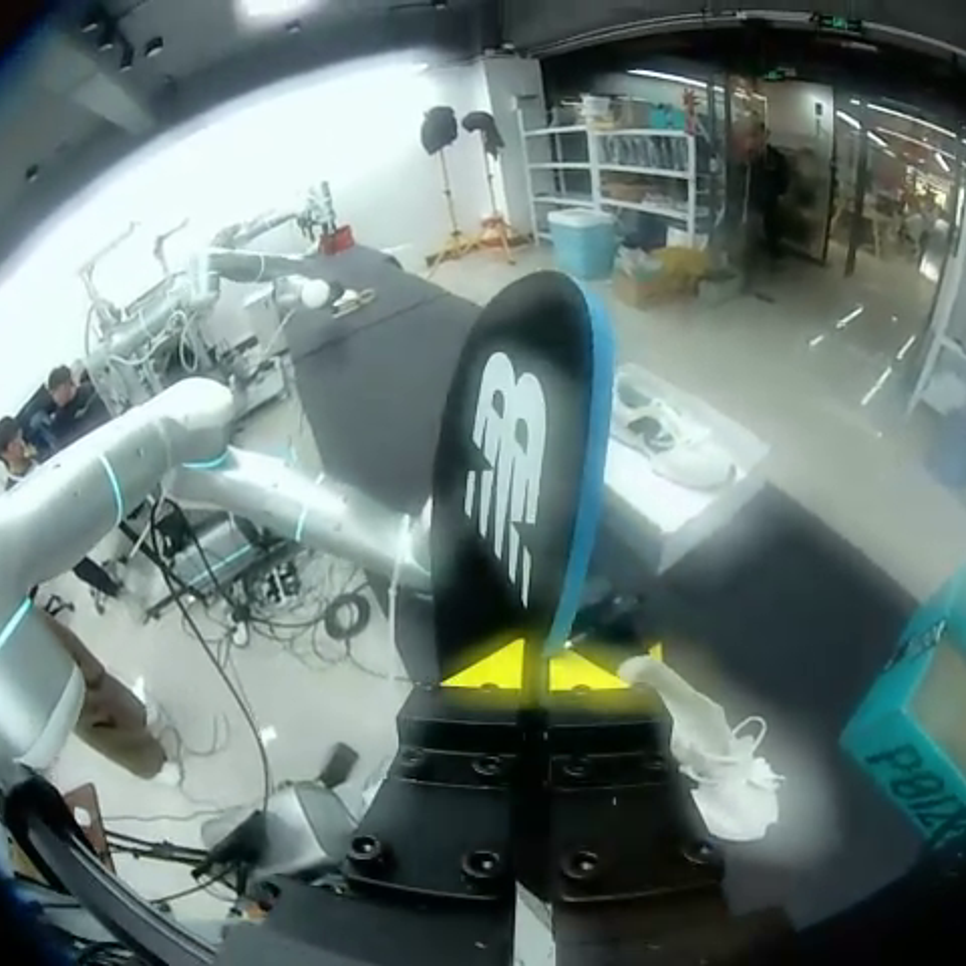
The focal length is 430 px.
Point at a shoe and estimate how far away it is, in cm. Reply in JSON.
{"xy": [647, 423], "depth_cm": 75.7}
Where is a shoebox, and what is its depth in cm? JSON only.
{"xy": [657, 542], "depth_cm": 58.0}
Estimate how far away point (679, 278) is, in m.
2.923
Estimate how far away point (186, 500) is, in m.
0.408
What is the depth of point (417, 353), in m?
1.212
